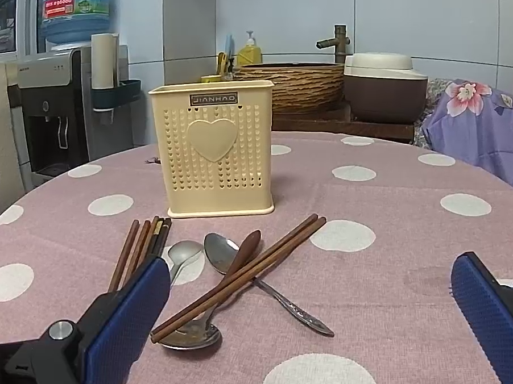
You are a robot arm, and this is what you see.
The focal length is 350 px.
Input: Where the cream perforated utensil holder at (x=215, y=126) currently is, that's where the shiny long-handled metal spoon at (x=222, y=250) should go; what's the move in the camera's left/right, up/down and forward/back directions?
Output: 0.8 inches left, 4.8 inches up and 2.3 inches forward
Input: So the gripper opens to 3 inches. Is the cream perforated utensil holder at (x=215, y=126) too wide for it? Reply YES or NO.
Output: YES
